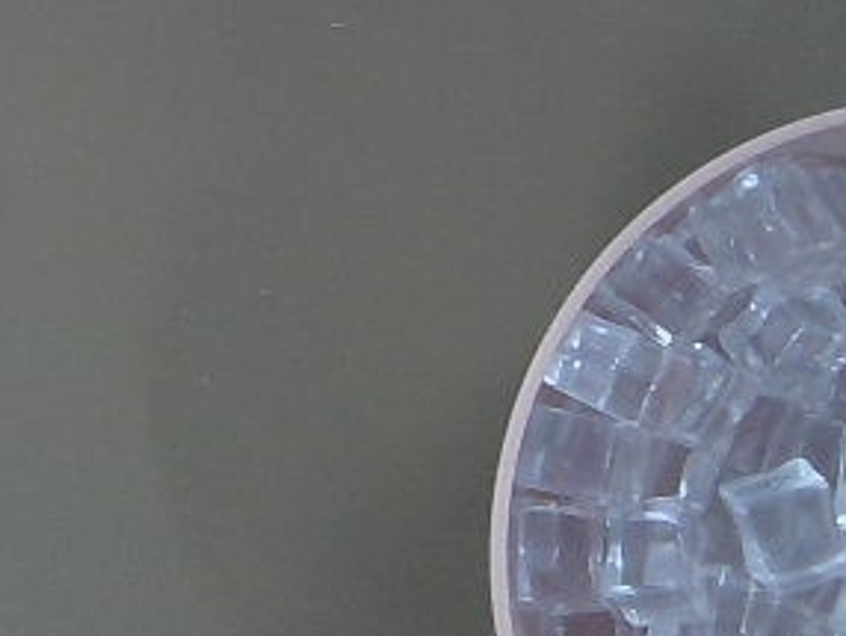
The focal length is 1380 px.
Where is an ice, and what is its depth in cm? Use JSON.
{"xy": [785, 513], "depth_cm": 32.3}
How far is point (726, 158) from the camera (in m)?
0.299
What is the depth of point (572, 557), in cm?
31.6
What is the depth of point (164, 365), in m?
0.395
